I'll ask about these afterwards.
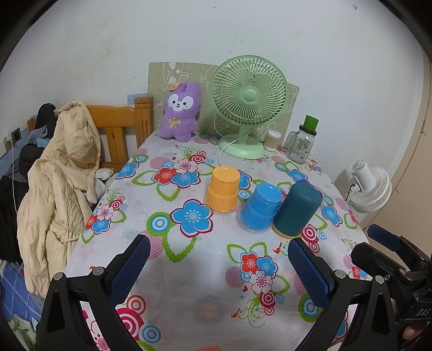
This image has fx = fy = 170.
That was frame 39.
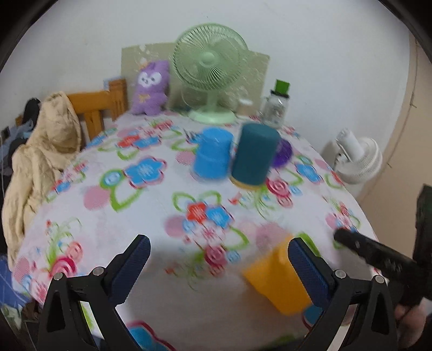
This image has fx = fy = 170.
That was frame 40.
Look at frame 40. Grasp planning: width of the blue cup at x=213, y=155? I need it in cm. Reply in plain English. 5.8 centimeters, roughly.
